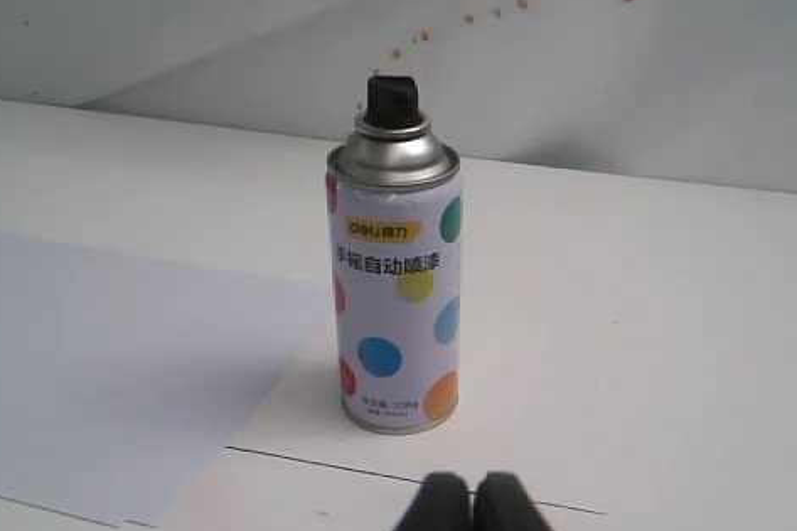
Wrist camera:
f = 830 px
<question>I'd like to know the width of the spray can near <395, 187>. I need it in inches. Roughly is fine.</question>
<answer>2 in.</answer>
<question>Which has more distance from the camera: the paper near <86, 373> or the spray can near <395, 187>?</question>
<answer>The paper.</answer>
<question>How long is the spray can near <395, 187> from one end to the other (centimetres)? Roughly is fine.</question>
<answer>17 cm.</answer>
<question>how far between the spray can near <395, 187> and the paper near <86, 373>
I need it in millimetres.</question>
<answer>217 mm.</answer>
